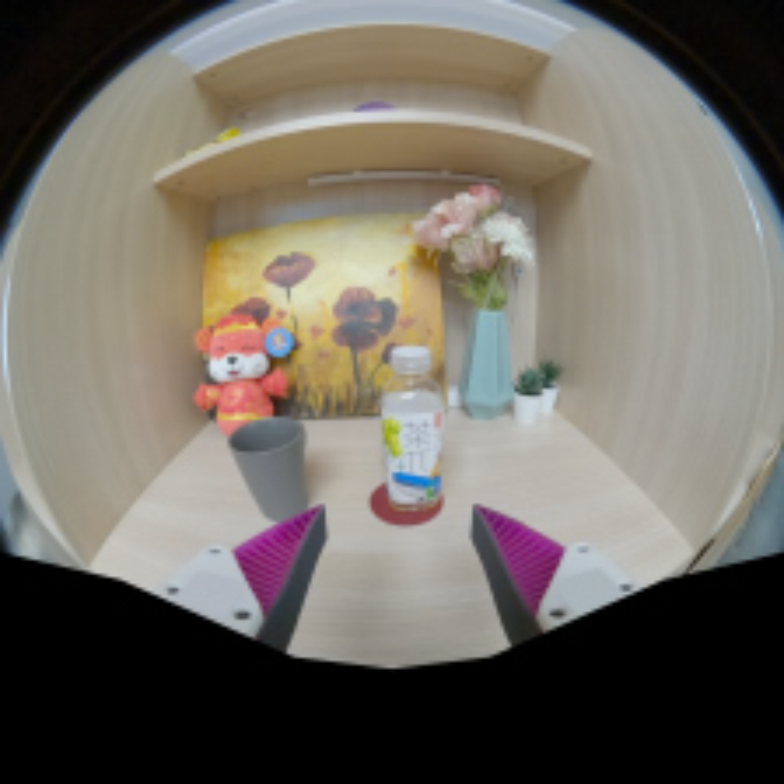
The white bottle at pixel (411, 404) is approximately 5.9 centimeters in width.
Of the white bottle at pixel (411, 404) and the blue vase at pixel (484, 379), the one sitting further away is the blue vase.
